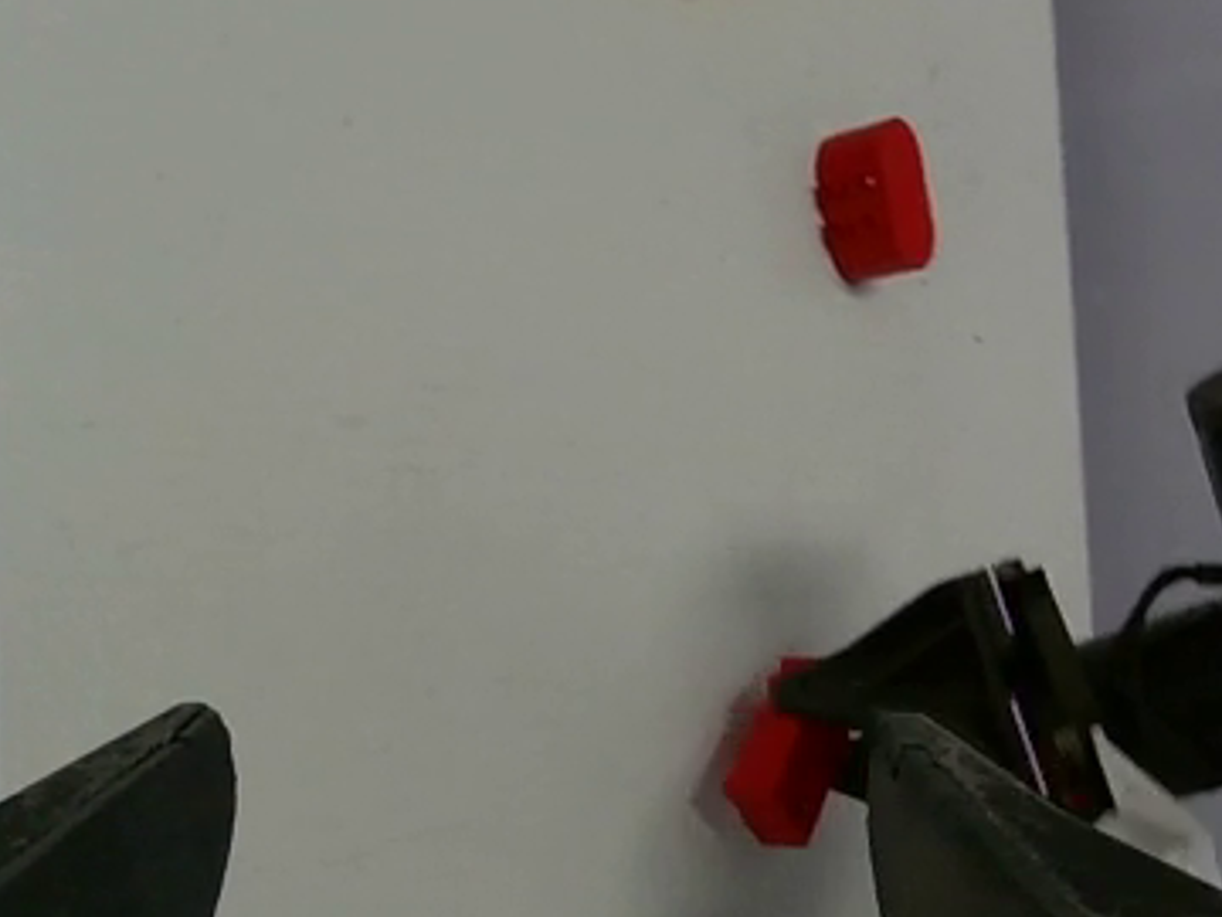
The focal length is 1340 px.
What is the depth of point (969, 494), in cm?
65.7
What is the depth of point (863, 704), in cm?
45.3
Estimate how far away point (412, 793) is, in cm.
37.6
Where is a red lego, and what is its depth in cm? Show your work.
Position in the image: (870, 171)
Edge pixels: (860, 131), (886, 272)
Apparent size = sqrt((886 - 860)^2 + (272 - 131)^2) = 143 px
Real size ≈ 5.8 cm
Depth = focal length * real size / apparent size = 1340 * 5.8 / 143 = 54.3 cm
